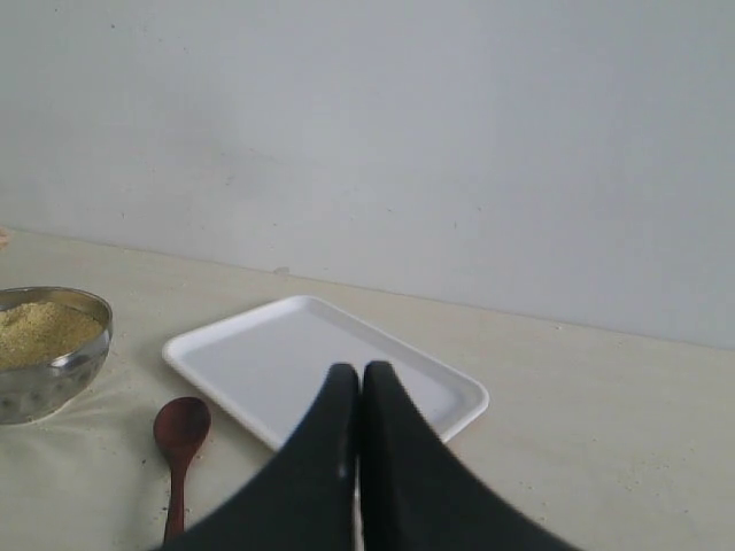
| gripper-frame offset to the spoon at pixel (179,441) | Left by 5.2 in, down by 8.0 in and forward by 9.5 in |
